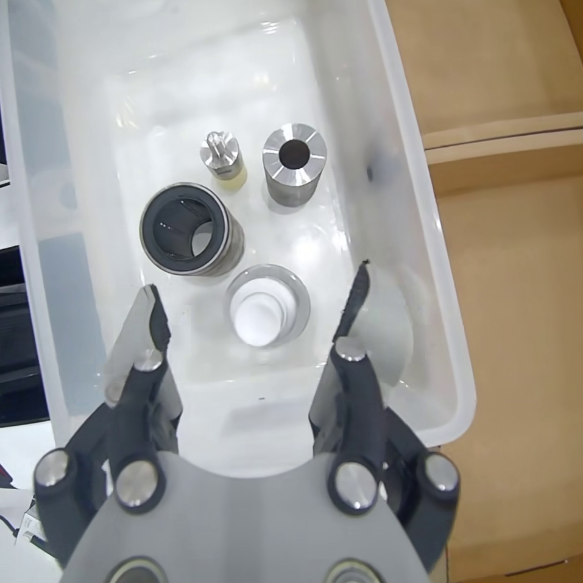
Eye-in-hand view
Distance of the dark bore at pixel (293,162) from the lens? Approx. 17.3 centimetres
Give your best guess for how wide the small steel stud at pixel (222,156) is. Approx. 2.5 centimetres
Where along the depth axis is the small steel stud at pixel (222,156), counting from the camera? Approx. 17.9 centimetres
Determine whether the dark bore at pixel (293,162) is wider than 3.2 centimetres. No
